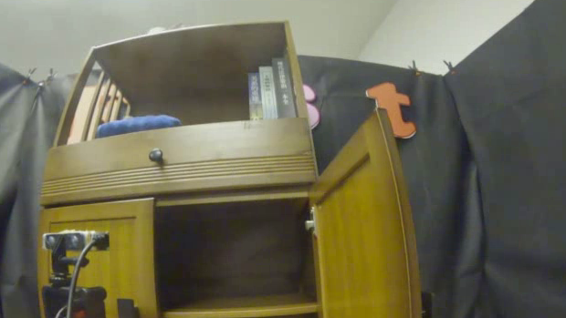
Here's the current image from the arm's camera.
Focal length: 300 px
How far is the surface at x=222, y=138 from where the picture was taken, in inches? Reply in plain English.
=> Along the camera's viewing axis, the surface at x=222, y=138 is 20.6in out.
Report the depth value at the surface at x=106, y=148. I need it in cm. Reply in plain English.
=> The camera is separated from the surface at x=106, y=148 by 49.9cm.
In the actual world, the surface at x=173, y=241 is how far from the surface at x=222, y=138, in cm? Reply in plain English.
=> The surface at x=173, y=241 and the surface at x=222, y=138 are 42.3cm apart.
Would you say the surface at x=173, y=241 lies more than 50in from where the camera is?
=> Nope.
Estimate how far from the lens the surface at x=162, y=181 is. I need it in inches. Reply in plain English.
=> From the lens, the surface at x=162, y=181 is about 18.7in away.
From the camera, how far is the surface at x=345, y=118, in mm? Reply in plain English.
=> The distance between the lens and the surface at x=345, y=118 is 1060mm.
